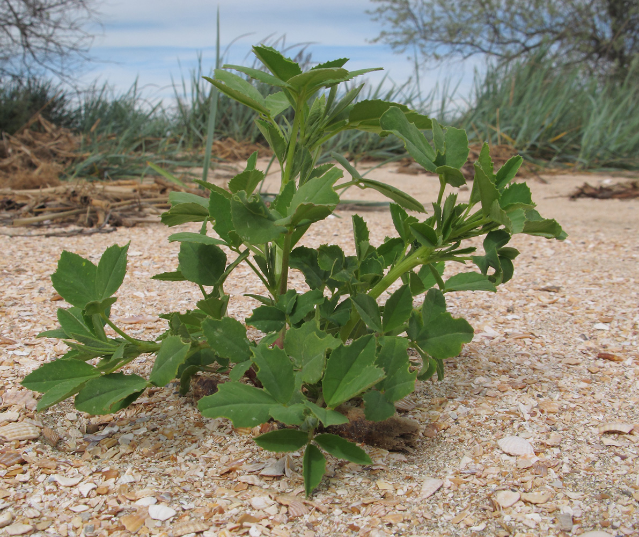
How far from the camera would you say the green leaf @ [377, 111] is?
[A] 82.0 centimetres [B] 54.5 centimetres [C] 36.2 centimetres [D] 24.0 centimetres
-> C
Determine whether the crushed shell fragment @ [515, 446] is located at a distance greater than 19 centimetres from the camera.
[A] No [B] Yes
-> B
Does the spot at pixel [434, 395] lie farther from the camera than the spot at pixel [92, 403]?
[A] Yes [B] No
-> A
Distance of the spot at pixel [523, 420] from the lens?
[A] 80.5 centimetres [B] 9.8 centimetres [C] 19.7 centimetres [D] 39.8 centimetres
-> D
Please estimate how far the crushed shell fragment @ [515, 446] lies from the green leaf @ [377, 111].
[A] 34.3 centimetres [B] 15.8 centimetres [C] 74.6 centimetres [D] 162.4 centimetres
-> B
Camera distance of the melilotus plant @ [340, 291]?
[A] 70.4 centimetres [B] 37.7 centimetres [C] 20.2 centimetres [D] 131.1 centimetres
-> B
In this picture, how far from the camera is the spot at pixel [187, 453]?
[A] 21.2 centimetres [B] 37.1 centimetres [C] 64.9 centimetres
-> B
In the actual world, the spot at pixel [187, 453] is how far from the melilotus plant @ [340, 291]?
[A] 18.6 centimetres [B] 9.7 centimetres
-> B
